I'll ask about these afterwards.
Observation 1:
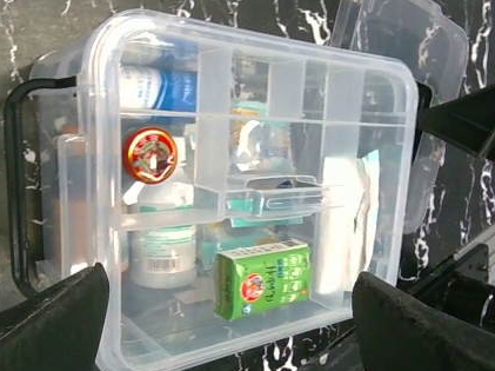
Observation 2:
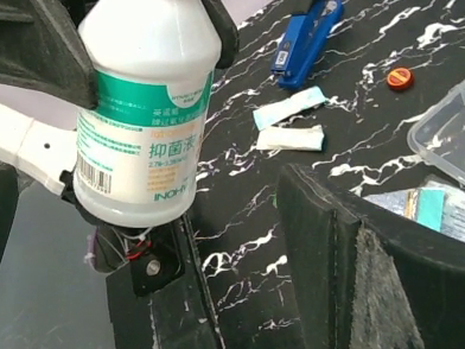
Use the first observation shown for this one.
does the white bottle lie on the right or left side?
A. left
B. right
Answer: A
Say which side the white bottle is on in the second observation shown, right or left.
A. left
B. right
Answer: A
